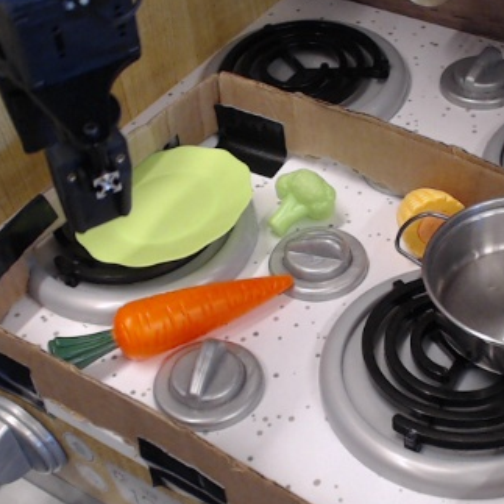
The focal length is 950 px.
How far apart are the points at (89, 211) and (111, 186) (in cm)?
3.4
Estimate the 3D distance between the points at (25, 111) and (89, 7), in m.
0.087
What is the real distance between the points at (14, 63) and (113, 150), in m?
0.048
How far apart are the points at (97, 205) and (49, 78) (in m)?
0.057
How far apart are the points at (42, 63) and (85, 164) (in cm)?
3.9
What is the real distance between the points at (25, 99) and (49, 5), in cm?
8.3
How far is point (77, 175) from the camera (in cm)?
35.7
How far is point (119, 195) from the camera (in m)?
0.390
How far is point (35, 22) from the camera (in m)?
0.332
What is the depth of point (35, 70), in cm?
34.7
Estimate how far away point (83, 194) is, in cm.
36.6
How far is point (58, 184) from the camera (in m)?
0.366
